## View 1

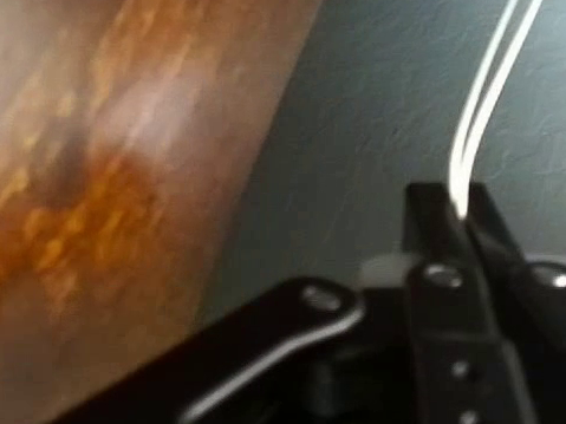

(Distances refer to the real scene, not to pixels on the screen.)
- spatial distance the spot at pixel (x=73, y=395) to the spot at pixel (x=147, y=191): 4 centimetres
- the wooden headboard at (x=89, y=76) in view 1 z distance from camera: 14 centimetres
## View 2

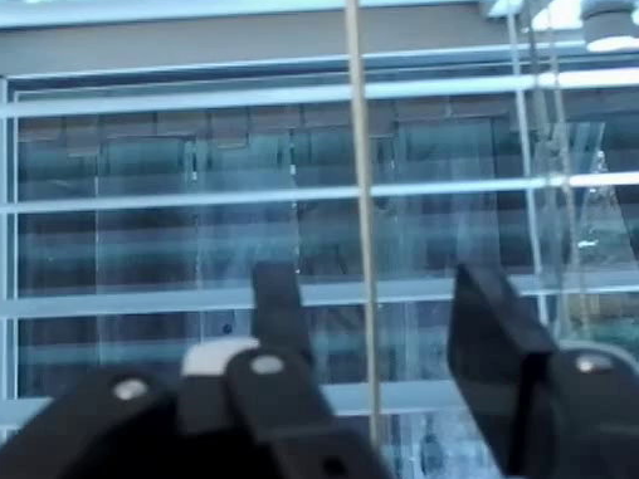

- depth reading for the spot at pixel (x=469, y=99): 31 centimetres
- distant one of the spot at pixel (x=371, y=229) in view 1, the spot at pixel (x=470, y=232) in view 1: the spot at pixel (x=371, y=229) in view 1
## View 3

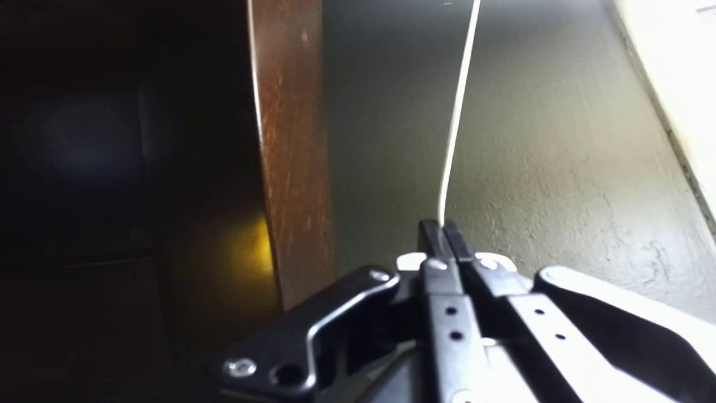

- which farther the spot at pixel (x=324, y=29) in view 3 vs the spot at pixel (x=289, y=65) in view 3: the spot at pixel (x=324, y=29) in view 3
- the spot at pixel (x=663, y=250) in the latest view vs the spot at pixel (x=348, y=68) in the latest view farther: the spot at pixel (x=348, y=68) in the latest view
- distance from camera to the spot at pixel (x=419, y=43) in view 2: 29 centimetres
